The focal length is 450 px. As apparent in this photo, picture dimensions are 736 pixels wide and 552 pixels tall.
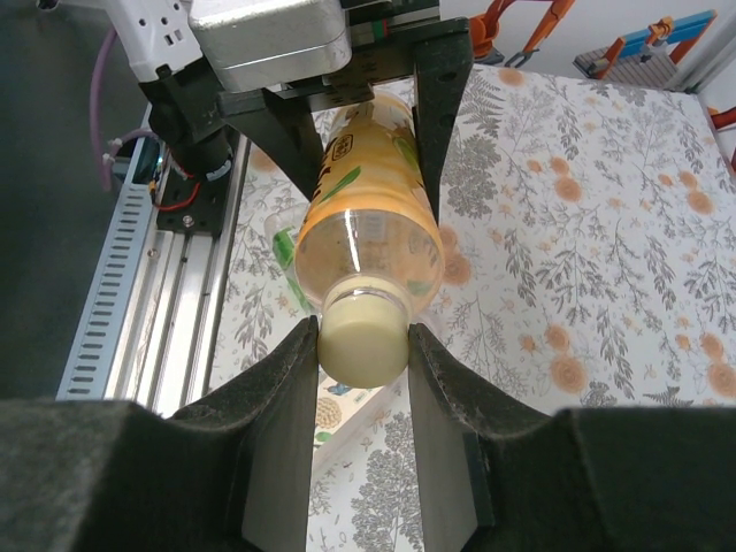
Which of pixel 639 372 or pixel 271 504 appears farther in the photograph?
pixel 639 372

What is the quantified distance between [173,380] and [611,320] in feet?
1.612

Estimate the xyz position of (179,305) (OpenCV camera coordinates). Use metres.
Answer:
(-0.198, 0.032, 0.470)

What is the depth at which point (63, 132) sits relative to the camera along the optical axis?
54.3cm

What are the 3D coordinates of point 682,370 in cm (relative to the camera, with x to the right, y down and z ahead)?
(36.2, 11.2, 52.0)

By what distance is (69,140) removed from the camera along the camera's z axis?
0.539m

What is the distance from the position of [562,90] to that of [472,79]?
5.92 inches

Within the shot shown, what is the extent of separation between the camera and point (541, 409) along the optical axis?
0.475 metres

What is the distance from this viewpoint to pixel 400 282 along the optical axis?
0.168m

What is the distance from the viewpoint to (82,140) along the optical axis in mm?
542

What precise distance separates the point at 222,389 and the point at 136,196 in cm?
50.4

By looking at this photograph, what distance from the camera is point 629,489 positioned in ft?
0.103

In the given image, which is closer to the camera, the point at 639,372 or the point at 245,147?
the point at 639,372

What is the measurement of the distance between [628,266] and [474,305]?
224mm

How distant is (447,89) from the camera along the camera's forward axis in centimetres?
18.6

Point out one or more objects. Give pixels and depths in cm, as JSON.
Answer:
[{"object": "pale yellowish cap", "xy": [362, 340], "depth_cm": 13.8}]

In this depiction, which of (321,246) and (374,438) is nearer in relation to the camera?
(321,246)

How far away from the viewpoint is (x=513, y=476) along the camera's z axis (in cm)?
5.1
